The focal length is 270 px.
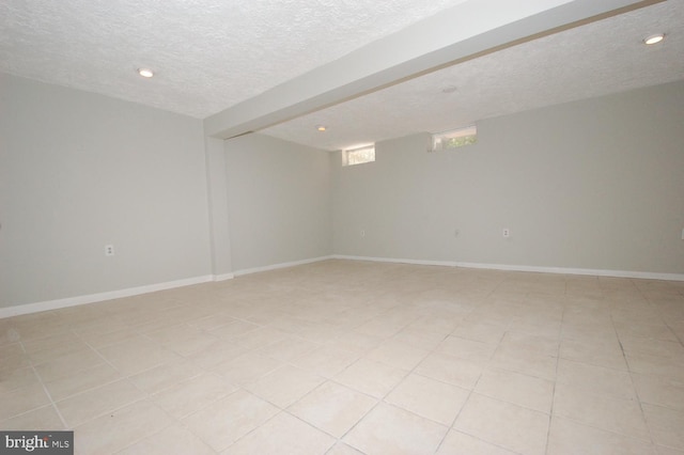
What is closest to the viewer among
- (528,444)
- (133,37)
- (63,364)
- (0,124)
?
(528,444)

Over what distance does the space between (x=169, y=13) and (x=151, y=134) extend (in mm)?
2279

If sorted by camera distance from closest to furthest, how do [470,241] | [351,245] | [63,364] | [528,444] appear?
[528,444] < [63,364] < [470,241] < [351,245]

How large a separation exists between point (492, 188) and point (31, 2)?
5739 mm

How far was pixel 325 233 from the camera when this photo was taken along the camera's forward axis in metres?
6.78

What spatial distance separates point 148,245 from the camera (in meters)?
3.85

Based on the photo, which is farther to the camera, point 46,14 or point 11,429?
point 46,14

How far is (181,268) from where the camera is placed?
4.18 m

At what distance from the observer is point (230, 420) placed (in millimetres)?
1299

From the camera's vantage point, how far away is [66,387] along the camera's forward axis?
5.29 ft

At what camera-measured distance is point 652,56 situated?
2920 millimetres

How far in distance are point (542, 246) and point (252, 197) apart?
5.12 meters

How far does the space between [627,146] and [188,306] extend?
6214 millimetres

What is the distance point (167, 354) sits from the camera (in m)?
2.00

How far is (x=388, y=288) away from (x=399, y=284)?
0.98 ft

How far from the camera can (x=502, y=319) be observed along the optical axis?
248 centimetres

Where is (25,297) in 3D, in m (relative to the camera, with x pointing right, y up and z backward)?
(-3.48, -0.77, -2.98)

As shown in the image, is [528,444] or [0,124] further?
[0,124]

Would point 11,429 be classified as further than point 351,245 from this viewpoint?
No

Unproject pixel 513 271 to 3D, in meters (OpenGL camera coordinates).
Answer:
(2.89, -0.75, -4.57)

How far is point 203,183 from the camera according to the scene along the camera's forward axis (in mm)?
4457

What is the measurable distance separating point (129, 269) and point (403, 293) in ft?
12.1

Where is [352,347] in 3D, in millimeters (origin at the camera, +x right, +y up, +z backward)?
(76, -898, -2027)
